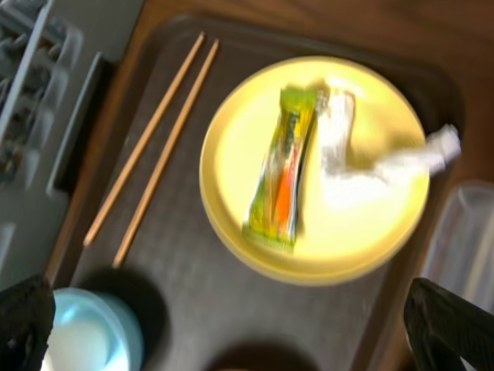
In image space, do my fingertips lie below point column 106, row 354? no
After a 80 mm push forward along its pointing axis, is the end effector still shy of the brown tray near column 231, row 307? yes
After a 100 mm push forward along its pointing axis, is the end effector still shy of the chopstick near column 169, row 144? yes
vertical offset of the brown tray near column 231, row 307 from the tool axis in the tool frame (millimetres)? down 167
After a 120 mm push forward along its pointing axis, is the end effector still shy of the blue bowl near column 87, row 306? yes
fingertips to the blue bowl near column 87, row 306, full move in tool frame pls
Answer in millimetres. left 121 / down 161 / forward 164
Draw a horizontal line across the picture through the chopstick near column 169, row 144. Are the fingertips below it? yes
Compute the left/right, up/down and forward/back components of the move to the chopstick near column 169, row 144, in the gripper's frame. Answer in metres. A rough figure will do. left 0.06 / down 0.04 / forward 0.26
